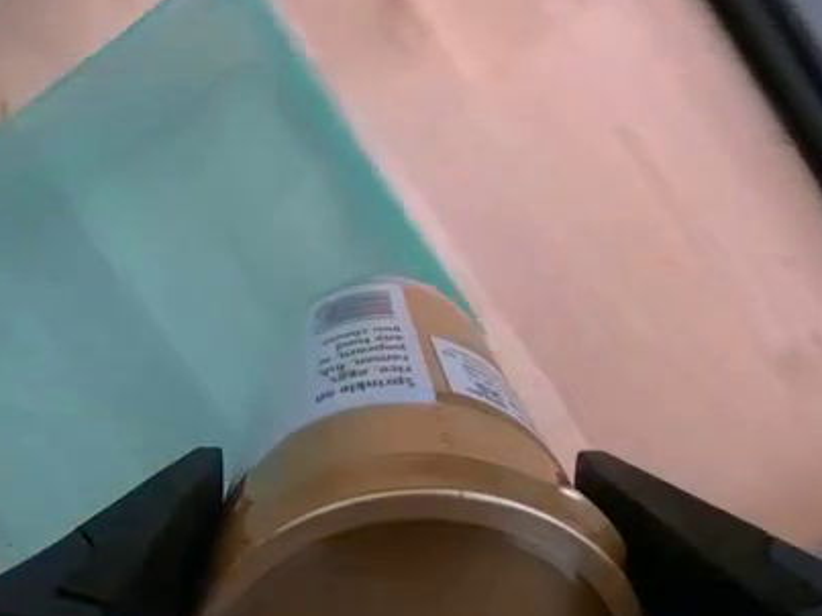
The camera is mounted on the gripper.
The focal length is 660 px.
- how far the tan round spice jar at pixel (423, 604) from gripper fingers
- 1.3 inches
